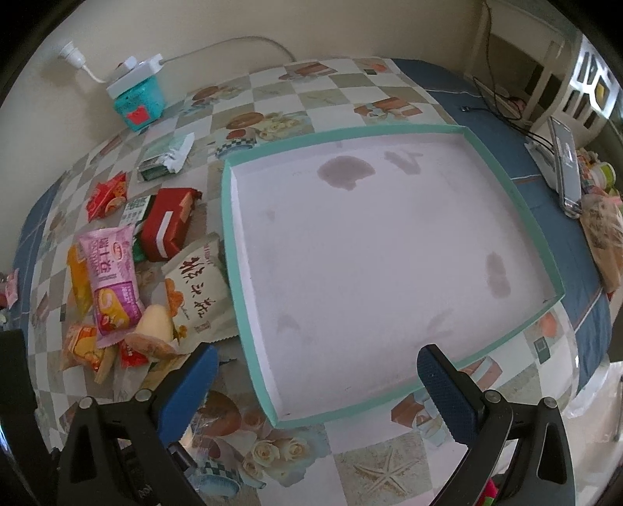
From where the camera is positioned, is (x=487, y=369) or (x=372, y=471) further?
(x=487, y=369)

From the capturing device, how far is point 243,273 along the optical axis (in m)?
0.18

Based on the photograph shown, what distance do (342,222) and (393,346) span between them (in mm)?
110

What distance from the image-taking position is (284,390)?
6.22 inches

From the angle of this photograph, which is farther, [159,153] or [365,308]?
[159,153]

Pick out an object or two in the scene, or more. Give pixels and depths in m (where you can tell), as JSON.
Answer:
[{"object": "shallow teal-rimmed box", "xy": [230, 249], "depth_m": 0.168}, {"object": "wrapped bag", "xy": [603, 237]}, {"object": "phone", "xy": [566, 164]}, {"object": "teal socket box", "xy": [138, 97]}]

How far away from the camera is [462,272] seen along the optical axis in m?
0.18

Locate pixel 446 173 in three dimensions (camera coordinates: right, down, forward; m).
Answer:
(0.145, -0.112, 0.221)

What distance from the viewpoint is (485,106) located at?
293 mm

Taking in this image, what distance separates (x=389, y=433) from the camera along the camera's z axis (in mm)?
141

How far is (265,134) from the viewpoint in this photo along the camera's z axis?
252 mm

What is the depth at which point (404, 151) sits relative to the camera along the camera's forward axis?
23.3 centimetres

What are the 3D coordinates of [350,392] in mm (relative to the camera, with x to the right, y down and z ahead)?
(25, 85, 156)

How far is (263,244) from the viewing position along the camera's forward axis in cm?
19.7

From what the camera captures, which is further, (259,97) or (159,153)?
(259,97)

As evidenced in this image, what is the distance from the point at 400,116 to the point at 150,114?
1.410ft

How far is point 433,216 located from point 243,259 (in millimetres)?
176

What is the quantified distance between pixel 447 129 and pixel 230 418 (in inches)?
14.78
